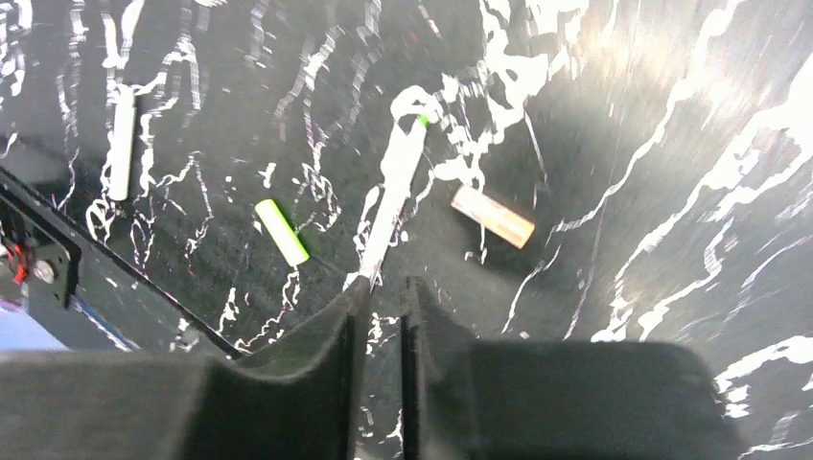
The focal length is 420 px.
### Does nudging the green cap at pixel (281, 232) toward the right edge of the picture mean closing in on the brownish-orange cap at pixel (493, 217) sideways?
yes

### An instruction says 'move ___ from the brownish-orange cap at pixel (493, 217) to reach the green cap at pixel (281, 232)' in the camera's view. Which word would make it wrong, left or right?
right

